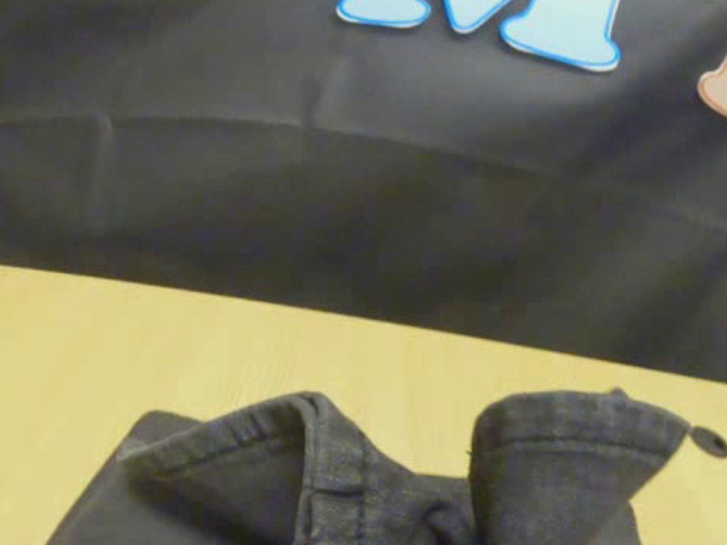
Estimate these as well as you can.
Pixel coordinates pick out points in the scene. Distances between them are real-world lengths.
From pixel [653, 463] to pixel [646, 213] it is 72 cm.
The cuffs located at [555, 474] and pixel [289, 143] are 70 cm apart.
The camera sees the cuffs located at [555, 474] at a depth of 10 cm.
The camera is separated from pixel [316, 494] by 13 cm.
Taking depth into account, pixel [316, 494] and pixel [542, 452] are 6 cm apart.
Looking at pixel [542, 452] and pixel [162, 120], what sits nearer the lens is pixel [542, 452].
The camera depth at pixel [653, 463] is 9 cm.
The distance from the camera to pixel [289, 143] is 73 cm.
